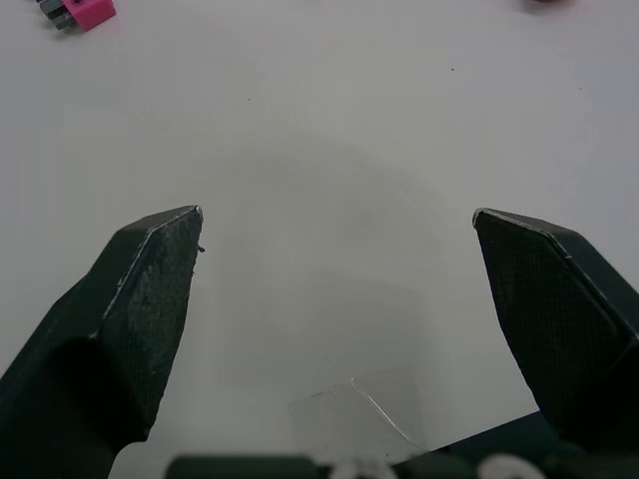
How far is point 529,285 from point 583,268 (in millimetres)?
12

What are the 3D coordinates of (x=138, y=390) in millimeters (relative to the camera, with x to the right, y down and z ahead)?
(-29, 24, 62)

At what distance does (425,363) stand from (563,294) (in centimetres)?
6.9

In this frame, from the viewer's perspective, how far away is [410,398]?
0.12 m

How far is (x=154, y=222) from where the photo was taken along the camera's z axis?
77 mm

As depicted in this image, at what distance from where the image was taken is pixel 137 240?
6.7 centimetres

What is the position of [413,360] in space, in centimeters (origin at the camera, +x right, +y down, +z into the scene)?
(3.1, 3.9, 12.7)

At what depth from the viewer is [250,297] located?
0.448ft

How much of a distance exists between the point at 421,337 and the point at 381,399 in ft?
0.08

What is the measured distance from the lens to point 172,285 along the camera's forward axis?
0.250 ft

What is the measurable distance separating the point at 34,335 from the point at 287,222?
0.10 m

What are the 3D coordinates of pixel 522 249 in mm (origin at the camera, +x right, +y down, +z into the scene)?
(40, 2, 77)

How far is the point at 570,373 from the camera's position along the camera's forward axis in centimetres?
6.4

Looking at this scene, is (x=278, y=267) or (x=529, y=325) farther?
(x=278, y=267)

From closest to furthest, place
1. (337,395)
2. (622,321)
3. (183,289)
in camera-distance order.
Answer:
(622,321) → (183,289) → (337,395)

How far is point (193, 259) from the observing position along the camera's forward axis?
0.09m

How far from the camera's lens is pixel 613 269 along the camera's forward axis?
0.209 ft

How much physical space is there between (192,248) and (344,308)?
0.205ft

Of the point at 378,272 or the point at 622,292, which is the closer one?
the point at 622,292

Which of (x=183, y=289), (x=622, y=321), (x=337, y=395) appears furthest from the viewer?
(x=337, y=395)

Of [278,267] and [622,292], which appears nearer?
[622,292]

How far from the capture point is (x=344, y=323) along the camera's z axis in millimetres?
134

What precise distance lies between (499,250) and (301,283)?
0.07 meters
